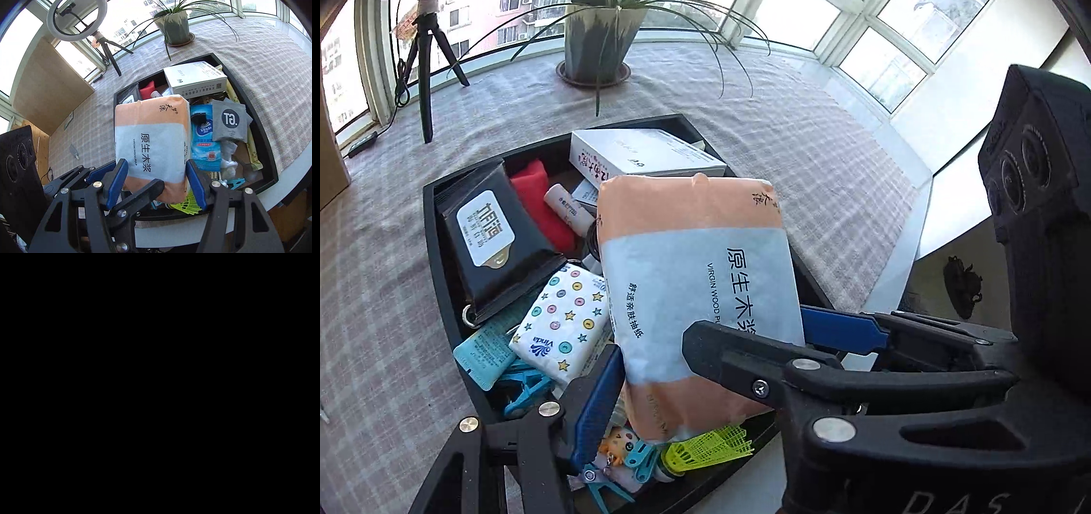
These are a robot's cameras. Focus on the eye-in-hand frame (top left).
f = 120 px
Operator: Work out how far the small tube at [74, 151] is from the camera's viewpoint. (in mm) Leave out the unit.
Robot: 374
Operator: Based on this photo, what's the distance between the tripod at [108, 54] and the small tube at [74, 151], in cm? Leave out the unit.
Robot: 38
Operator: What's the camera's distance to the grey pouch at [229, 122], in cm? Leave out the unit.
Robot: 16
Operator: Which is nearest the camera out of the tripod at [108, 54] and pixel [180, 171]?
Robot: pixel [180, 171]
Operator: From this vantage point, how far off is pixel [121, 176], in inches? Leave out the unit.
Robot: 4
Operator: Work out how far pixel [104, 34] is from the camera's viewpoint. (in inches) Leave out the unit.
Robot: 14
